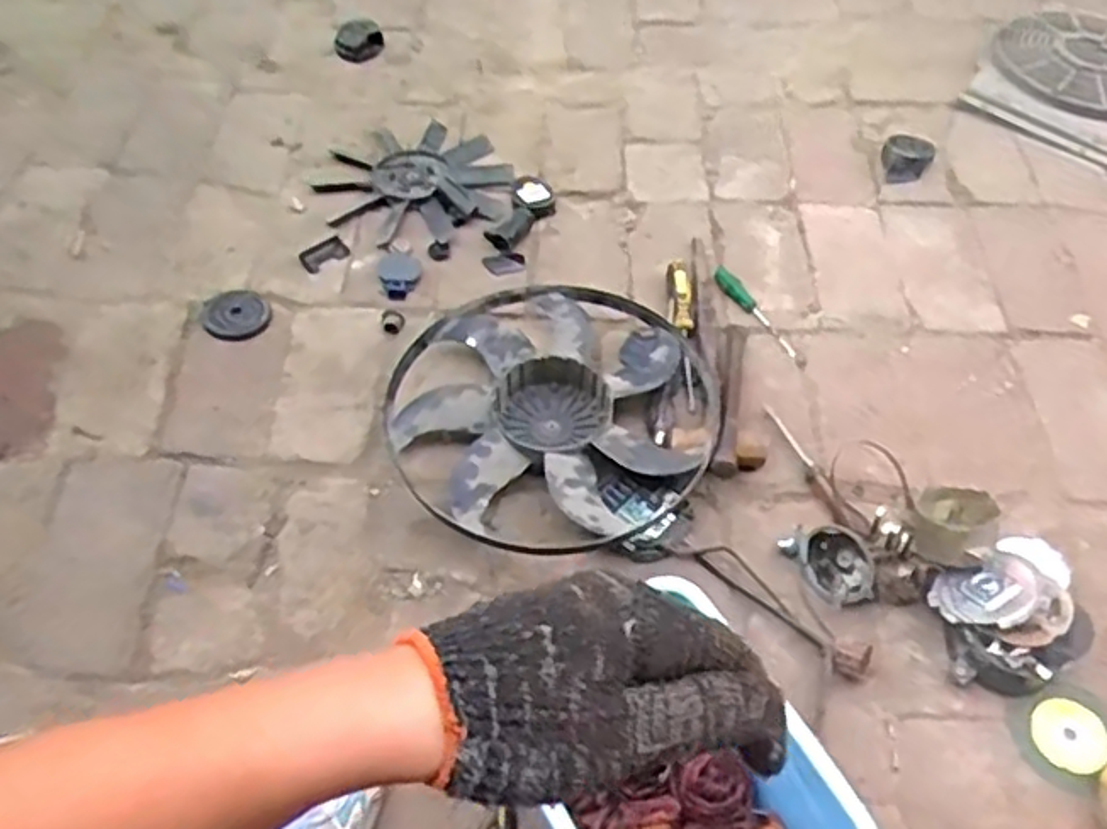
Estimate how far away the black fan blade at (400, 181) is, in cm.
131.8
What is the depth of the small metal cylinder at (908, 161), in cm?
138.1
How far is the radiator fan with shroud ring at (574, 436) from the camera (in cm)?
106.3
